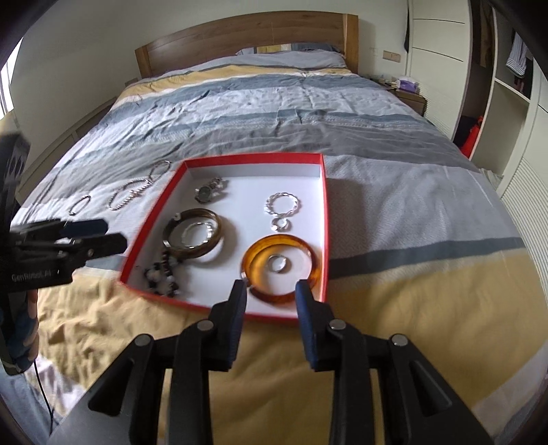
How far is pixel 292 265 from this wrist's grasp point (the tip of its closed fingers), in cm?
8.1

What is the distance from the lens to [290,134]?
1.266ft

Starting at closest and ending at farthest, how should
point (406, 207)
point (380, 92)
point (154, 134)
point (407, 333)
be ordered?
1. point (407, 333)
2. point (406, 207)
3. point (154, 134)
4. point (380, 92)

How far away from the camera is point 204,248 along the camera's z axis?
8.69 inches

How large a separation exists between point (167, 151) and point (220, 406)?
0.467 m

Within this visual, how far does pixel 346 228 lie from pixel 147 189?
325mm

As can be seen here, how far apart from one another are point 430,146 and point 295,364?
1.623ft

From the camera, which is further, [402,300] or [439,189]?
[439,189]

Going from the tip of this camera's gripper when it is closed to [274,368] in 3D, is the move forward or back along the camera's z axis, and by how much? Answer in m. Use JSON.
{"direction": "forward", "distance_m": 0.019}

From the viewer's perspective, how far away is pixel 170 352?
6.3cm

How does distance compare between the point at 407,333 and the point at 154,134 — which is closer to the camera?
the point at 407,333

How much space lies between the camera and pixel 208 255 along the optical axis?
0.225 metres

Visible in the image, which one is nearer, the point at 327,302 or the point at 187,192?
the point at 327,302

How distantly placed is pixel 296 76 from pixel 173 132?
2.400 ft

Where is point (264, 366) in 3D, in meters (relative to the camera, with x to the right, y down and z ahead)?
(-0.005, 0.114, 0.150)

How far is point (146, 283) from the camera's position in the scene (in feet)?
0.678

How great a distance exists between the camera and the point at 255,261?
21.0 centimetres

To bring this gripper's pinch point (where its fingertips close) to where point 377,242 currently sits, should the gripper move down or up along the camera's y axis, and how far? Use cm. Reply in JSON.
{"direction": "up", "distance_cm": 2.4}

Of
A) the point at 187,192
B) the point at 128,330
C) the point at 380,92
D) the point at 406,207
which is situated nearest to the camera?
the point at 128,330

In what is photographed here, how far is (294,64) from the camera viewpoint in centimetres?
103.0

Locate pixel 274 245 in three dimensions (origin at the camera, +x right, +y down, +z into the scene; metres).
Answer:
(0.004, 0.016, 0.222)

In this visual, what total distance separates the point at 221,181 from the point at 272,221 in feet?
0.370

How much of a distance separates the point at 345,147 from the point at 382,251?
223 millimetres

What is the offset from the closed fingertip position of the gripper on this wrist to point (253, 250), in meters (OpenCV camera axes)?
(-0.019, -0.017, 0.084)

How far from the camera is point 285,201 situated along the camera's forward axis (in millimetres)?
262

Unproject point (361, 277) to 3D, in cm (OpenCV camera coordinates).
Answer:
(8.7, 4.5, 18.5)

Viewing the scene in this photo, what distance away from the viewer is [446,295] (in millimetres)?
154
